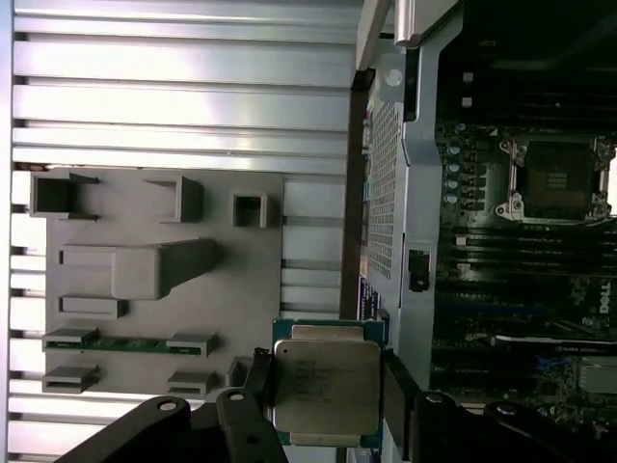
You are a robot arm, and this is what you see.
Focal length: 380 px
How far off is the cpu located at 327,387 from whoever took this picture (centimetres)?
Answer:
15.3
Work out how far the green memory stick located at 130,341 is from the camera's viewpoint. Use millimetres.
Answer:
343
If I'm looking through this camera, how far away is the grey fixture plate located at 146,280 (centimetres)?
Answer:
20.8
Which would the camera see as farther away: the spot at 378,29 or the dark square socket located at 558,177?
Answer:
dark square socket located at 558,177
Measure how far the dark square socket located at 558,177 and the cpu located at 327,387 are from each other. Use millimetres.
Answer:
292
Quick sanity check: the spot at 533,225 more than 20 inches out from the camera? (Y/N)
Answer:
N
